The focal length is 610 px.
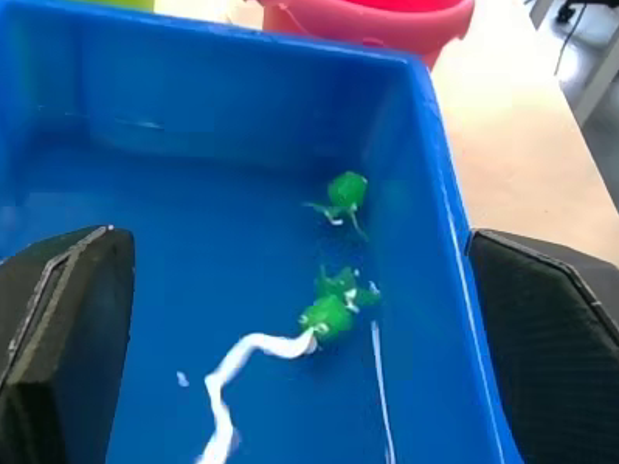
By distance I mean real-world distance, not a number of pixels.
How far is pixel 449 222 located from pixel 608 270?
134mm

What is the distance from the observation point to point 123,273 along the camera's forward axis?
0.288 feet

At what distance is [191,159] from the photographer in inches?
11.55

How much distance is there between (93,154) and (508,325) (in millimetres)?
246

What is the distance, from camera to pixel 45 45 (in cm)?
26.5

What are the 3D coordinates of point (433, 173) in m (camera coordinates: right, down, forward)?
(0.044, -0.021, 0.229)

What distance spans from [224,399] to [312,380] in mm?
34

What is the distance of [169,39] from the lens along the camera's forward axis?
266 millimetres

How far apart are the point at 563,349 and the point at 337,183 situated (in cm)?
22.2

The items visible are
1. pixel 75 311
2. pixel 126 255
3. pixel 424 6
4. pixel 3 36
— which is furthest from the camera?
pixel 424 6

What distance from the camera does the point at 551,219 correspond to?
1.224 ft

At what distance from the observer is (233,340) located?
0.765ft

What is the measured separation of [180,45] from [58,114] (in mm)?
67

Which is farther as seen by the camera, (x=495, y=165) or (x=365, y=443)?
(x=495, y=165)

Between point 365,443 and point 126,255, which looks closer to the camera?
point 126,255

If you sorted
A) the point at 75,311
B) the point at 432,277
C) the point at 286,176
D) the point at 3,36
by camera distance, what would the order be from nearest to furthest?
the point at 75,311 < the point at 432,277 < the point at 3,36 < the point at 286,176

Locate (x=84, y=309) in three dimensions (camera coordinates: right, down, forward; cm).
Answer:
(-2.5, 0.9, 6.7)

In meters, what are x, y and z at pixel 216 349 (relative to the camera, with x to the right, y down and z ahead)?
(-0.035, 0.044, 0.228)

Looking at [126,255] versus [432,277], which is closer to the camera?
[126,255]

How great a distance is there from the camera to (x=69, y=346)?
0.201 ft

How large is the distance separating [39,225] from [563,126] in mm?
369

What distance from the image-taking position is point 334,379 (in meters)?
0.229

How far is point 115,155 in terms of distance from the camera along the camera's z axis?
0.957 ft
